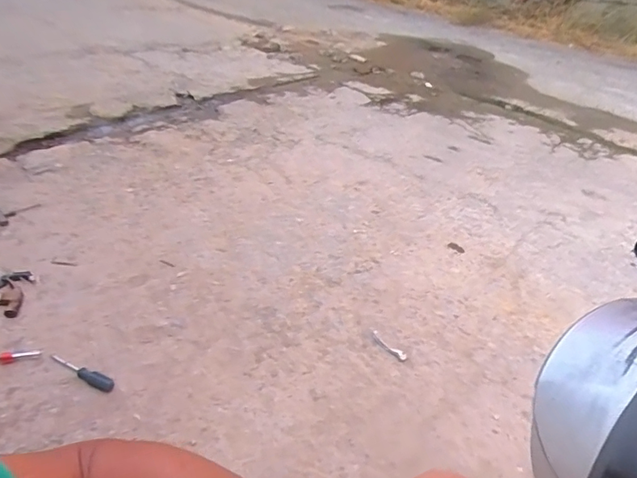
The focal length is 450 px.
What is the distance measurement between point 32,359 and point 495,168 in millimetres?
2090

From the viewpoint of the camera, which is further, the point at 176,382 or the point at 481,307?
the point at 481,307

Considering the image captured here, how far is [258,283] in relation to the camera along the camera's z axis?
1.429 metres

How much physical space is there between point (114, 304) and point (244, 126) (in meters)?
1.440

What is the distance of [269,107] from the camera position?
2.847 m

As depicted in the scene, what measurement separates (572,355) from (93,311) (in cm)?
128.8

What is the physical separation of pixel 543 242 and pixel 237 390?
4.429 ft

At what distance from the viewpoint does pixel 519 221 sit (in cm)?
190.4

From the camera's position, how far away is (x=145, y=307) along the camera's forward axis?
1306 mm

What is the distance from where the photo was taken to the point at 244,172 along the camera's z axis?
6.724 feet

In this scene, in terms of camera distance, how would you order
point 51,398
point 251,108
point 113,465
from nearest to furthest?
point 113,465
point 51,398
point 251,108

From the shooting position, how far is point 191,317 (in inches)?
50.45

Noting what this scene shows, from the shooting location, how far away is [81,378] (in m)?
1.083

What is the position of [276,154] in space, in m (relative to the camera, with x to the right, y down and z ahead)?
(-0.211, -0.427, 2.284)

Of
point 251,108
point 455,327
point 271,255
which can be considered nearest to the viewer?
point 455,327

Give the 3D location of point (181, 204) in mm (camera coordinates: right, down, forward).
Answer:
(-539, -135, 1773)

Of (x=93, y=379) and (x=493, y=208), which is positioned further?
(x=493, y=208)

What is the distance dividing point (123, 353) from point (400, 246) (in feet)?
3.260

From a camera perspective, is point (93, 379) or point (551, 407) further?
point (93, 379)

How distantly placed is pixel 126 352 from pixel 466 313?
3.244ft

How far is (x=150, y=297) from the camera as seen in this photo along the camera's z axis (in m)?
1.344

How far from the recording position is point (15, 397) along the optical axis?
3.375ft

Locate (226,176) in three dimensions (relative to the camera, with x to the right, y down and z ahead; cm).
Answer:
(-40.8, -27.6, 200.6)
